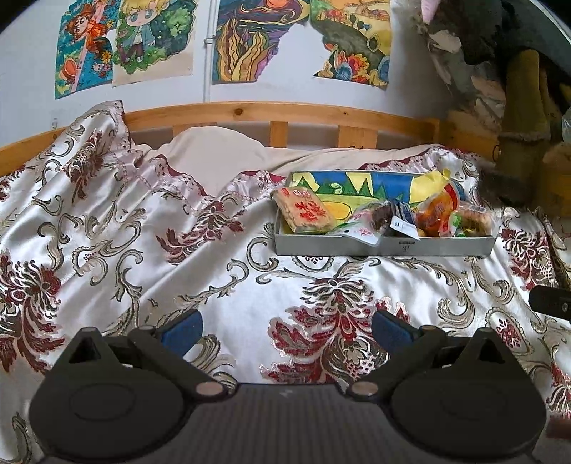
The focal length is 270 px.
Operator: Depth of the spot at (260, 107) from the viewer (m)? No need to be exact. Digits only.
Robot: 0.61
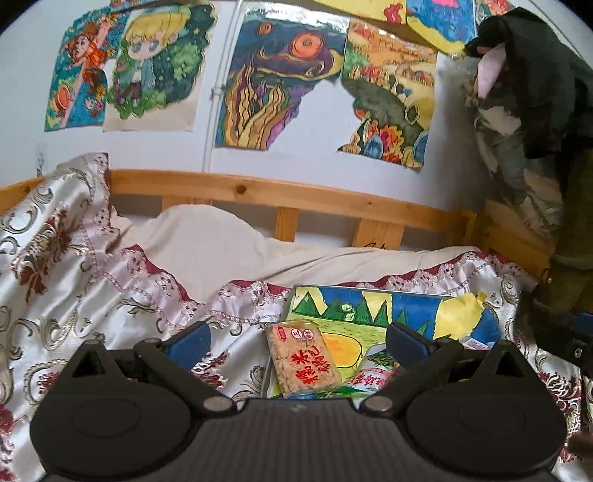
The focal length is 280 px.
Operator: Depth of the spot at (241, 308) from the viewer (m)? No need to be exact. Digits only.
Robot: 0.42
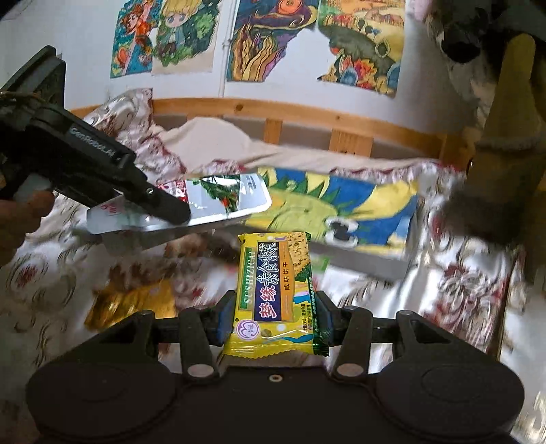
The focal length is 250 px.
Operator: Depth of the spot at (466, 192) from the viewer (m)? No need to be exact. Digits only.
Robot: 0.29
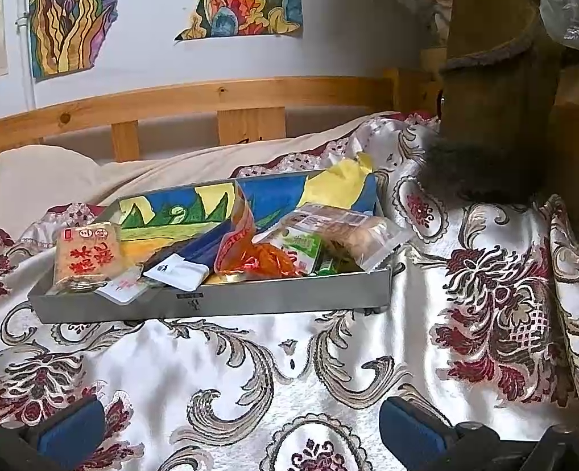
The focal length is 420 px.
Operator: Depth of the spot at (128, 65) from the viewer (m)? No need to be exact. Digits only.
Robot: 0.72
